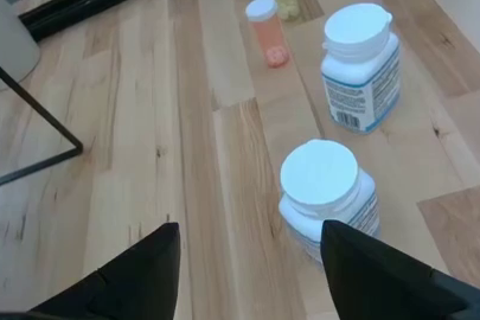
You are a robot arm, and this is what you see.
Turned upside down by a half turn, would the image show the white bottle at column 362, row 59 in its right half?
A: no B: yes
Answer: A
Sorting the small pale bottle at column 262, row 7 and the white bottle at column 362, row 59 by pixel x in ascending order, which comes first, the white bottle at column 362, row 59 or the small pale bottle at column 262, row 7?
A: the white bottle B: the small pale bottle
Answer: B
